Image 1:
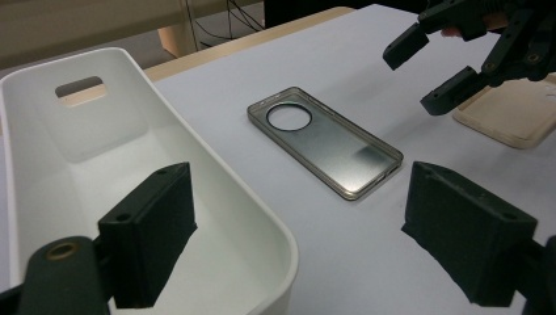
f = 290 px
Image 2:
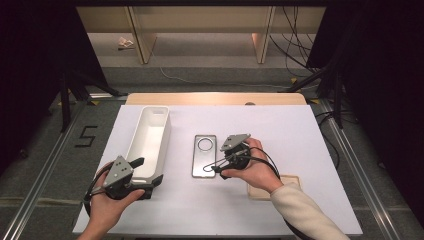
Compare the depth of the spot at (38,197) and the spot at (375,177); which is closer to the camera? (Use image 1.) The spot at (38,197).
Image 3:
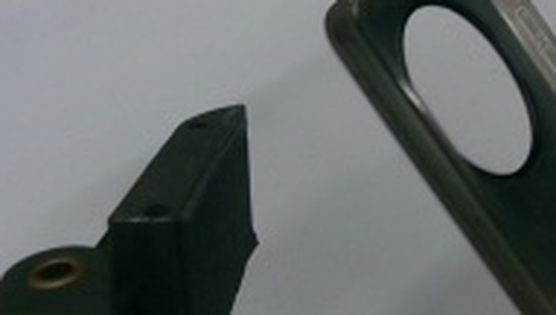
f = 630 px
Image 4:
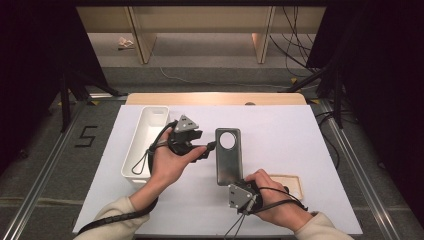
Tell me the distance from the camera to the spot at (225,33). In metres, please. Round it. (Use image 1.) 2.22 metres.
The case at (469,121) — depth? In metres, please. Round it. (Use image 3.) 0.31 metres.
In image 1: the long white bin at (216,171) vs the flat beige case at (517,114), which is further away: The flat beige case.
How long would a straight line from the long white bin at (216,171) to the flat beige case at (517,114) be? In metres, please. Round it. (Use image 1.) 0.36 metres.
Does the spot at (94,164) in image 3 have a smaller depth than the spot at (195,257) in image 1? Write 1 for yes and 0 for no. 0
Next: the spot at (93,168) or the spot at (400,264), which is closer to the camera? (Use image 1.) The spot at (400,264).
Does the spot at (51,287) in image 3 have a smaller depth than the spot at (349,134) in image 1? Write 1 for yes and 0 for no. 1
